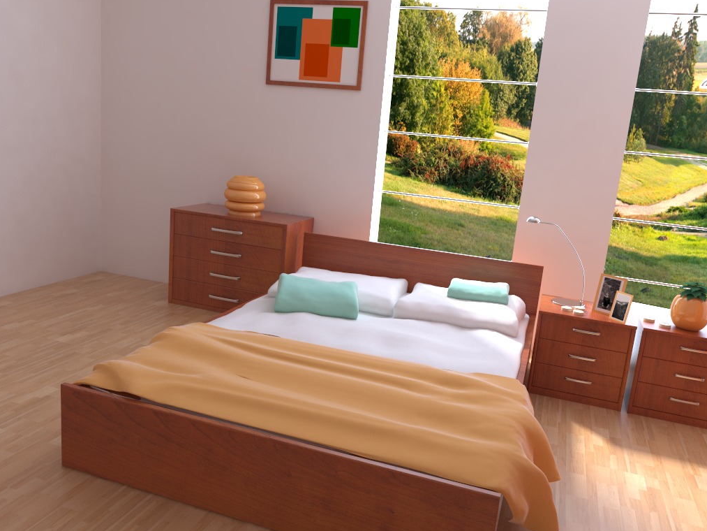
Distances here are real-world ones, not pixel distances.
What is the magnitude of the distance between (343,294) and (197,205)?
63.5 inches

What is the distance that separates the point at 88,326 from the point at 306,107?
6.08 feet

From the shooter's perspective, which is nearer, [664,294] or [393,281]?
[393,281]

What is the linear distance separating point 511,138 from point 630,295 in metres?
2.99

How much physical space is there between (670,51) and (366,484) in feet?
15.4

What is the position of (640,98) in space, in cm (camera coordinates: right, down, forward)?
(237, -138, 510)

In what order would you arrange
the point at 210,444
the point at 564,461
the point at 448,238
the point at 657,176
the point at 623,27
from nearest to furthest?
the point at 210,444
the point at 564,461
the point at 623,27
the point at 657,176
the point at 448,238

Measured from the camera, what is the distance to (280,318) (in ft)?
9.42

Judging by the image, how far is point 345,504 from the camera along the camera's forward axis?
5.78 feet

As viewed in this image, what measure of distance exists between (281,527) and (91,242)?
3338mm

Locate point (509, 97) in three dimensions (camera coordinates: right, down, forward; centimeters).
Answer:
(139, -149, 550)

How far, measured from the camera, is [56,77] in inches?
158

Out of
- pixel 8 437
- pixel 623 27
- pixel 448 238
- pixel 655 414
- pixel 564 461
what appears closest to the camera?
pixel 8 437

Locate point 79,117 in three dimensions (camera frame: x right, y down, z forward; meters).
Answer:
(-1.89, -1.02, 4.25)

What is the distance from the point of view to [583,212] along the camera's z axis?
3.51 m

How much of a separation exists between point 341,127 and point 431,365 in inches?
76.5

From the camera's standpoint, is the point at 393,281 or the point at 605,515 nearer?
the point at 605,515

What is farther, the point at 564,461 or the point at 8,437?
the point at 564,461

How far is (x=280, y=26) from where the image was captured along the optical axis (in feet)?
12.8

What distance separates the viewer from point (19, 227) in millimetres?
3916

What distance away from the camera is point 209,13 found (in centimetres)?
404

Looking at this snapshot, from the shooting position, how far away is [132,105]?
171 inches

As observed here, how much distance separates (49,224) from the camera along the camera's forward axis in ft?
13.6
